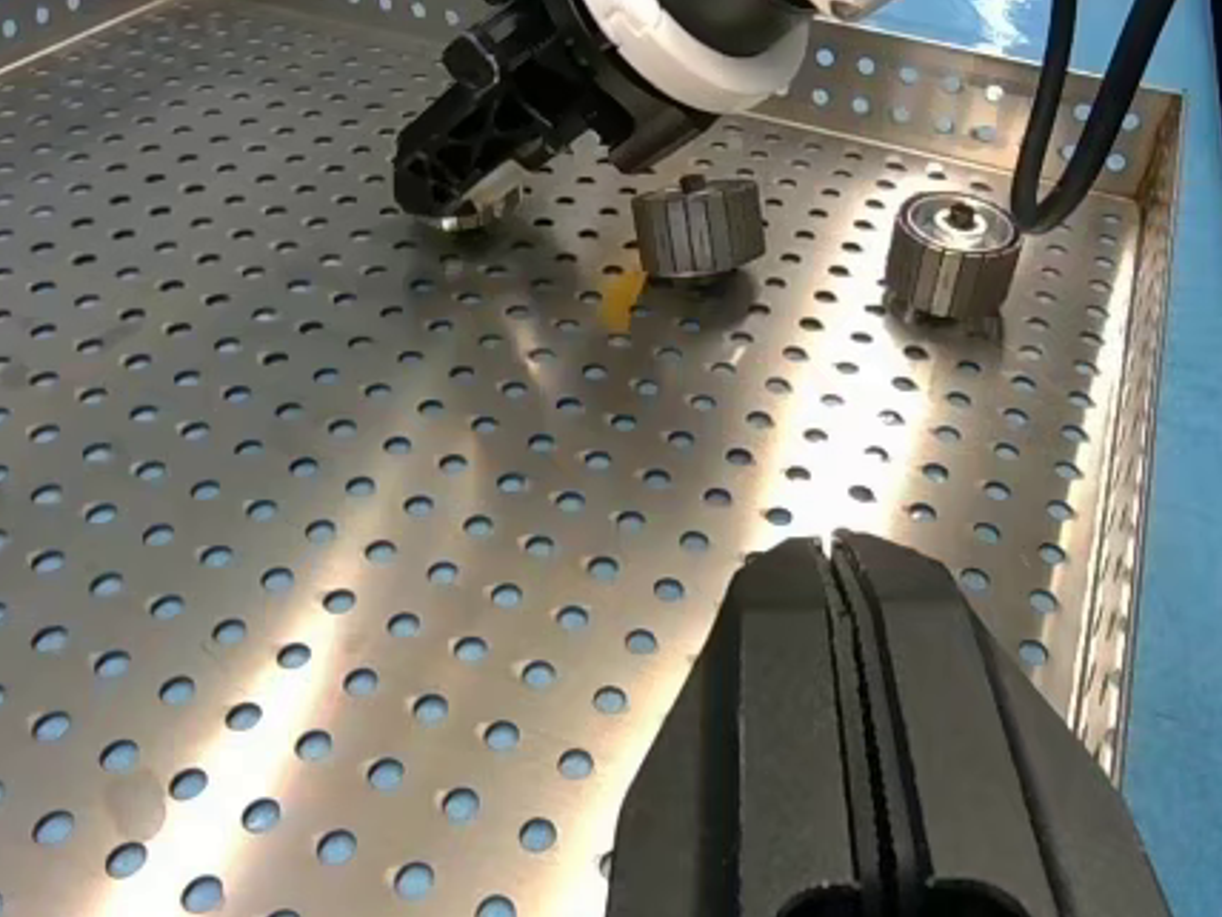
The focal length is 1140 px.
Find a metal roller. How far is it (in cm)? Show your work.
Position in the image: (955, 249)
Edge pixels: (891, 242), (1013, 272)
Size in the image = √((1013 - 891)² + (272 - 242)²) = 126 px
Actual size ≈ 3.2 cm
Depth = focal length × actual size / size in the image = 1140 × 3.2 / 126 = 29.0 cm
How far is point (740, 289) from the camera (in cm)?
31.0
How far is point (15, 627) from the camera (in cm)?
20.3
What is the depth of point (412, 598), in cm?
21.6
